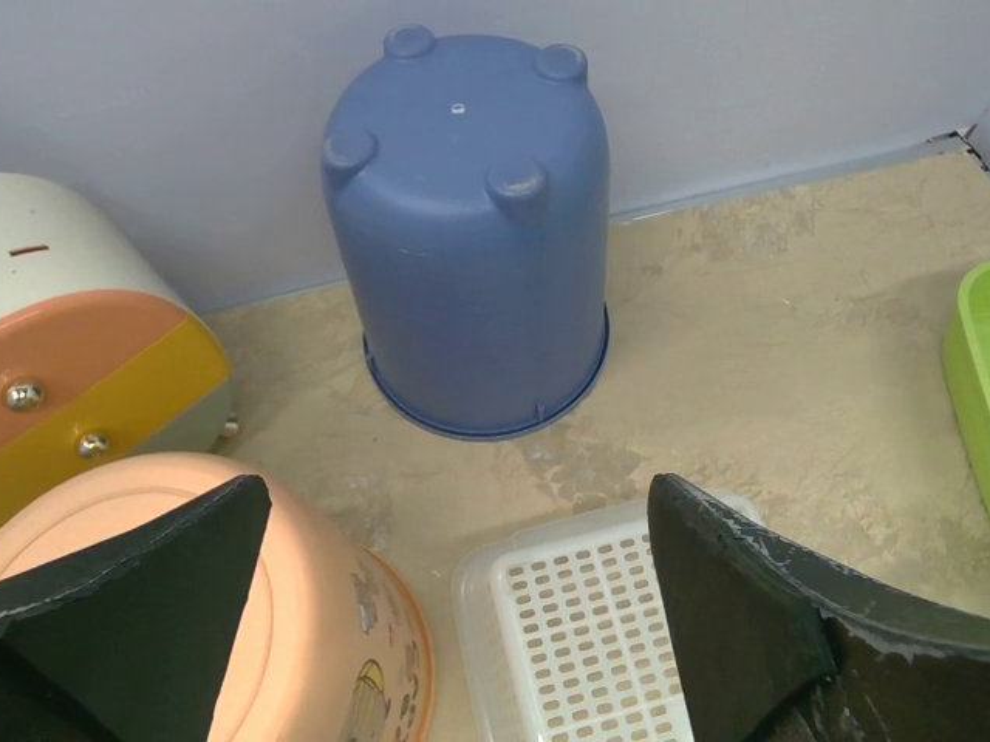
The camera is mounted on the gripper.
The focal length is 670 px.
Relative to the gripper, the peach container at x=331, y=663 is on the left.
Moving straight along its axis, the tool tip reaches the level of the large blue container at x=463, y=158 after 29.7 cm.
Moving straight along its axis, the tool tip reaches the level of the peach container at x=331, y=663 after 2.6 cm.
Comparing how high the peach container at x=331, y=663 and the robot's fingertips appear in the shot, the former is lower.
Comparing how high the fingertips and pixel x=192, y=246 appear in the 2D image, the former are lower.
